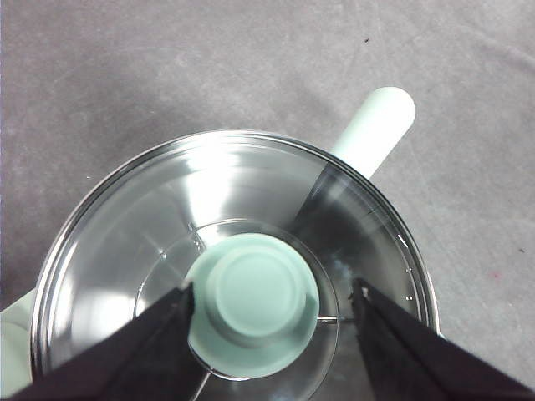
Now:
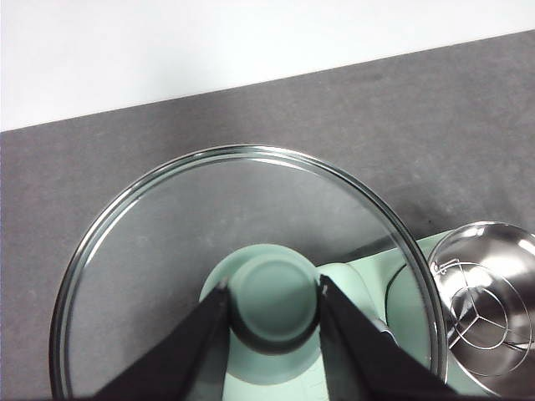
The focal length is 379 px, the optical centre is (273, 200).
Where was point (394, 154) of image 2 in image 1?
[123, 75]
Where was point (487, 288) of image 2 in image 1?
hidden
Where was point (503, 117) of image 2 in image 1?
out of view
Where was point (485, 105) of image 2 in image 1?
out of view
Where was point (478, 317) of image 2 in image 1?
hidden
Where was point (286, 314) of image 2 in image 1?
moved
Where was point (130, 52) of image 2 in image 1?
out of view
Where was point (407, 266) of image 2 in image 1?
moved
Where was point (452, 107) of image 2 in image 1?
out of view
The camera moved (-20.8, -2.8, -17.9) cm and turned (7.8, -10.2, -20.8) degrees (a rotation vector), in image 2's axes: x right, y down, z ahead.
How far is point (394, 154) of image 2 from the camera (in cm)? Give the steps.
Match in image 1: (123, 75)
Lens distortion: small
With the camera's turn undone = (123, 75) rotated by (-7.8, 10.2, 20.8) degrees = (240, 104)
Disparity in x = 240 − 394 = -154 px
Pixels from centre = 240 − 273 = -33 px
Depth = (focal length × move right − pixels from centre × move ahead) / disparity = (379 × (-20.8) − (-33) × (-17.9)) / (-154) = (-7883.2 − 590.7) / (-154) = -8473.9 / (-154) = 55.0 cm
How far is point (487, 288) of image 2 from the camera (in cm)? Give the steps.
Match in image 1: hidden, so can't triangulate
Depth by eye ≈ 40.9 cm
